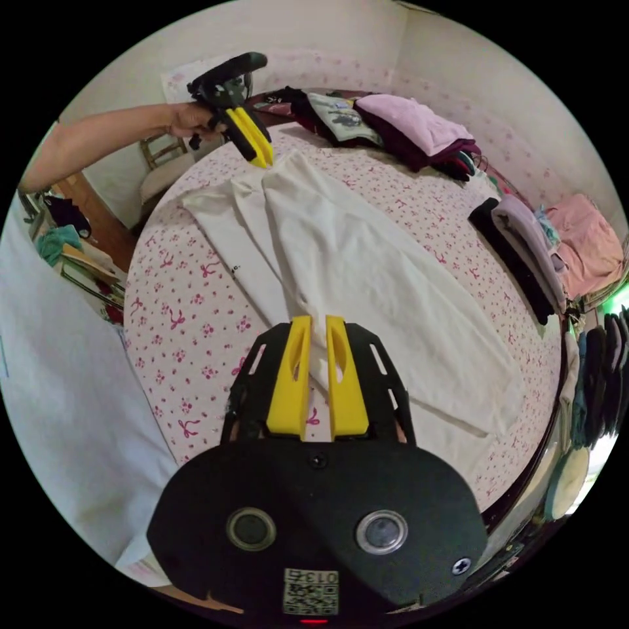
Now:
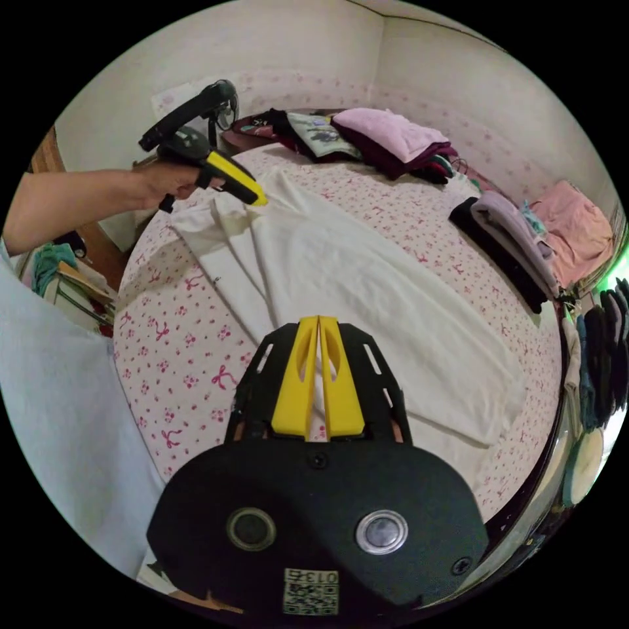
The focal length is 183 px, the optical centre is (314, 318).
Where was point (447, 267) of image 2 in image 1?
[464, 270]
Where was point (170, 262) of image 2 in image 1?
[183, 246]
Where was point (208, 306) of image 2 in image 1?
[226, 296]
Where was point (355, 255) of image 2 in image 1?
[378, 252]
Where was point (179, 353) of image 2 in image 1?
[197, 343]
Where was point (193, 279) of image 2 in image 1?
[209, 266]
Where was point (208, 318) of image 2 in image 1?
[226, 309]
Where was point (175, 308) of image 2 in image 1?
[190, 296]
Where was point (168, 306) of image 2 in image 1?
[183, 294]
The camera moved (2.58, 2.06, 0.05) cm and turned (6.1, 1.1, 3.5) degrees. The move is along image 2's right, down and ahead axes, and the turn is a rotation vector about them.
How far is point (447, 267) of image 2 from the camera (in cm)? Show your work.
Same point in image 1: (464, 270)
Lens distortion: too large to triangulate
Depth: about 32.7 cm
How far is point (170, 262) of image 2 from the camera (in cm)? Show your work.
Same point in image 1: (183, 246)
Lens distortion: too large to triangulate
Depth: about 29.2 cm
